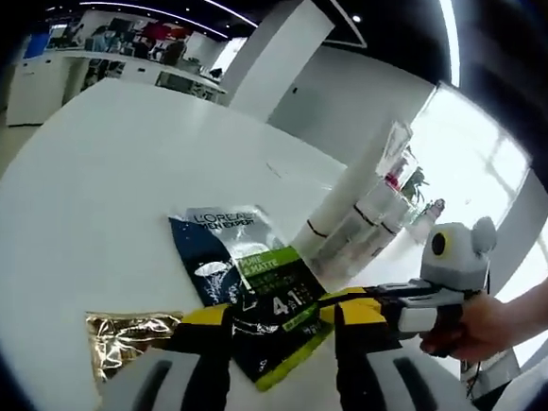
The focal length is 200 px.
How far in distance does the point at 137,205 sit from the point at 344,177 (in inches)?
7.56

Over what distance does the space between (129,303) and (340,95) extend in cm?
328.1

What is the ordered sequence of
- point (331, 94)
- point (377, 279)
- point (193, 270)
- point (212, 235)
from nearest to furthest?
point (193, 270) → point (212, 235) → point (377, 279) → point (331, 94)

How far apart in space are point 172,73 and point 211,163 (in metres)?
2.03

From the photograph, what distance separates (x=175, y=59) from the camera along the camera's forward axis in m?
2.55

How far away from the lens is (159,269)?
0.11 m

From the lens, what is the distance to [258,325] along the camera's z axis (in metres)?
0.12

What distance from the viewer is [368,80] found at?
234.4cm

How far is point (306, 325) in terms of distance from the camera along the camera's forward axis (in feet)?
0.44

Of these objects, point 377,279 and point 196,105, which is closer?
point 377,279

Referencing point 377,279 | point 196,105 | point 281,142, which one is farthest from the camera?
point 281,142

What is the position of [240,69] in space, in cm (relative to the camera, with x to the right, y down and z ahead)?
(-46.0, -181.4, 218.4)

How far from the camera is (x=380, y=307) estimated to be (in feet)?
0.40

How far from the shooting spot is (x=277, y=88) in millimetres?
2426

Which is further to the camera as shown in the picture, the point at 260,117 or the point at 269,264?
the point at 260,117

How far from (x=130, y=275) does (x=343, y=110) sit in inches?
122.27

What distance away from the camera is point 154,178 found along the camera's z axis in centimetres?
18.2

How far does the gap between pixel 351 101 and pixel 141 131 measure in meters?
3.00

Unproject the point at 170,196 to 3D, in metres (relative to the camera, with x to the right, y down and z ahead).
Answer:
(-0.100, -0.009, 0.175)

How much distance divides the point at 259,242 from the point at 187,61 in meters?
3.98

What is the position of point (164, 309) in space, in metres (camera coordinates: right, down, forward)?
(-0.065, 0.060, 0.093)

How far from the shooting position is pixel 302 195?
0.37m
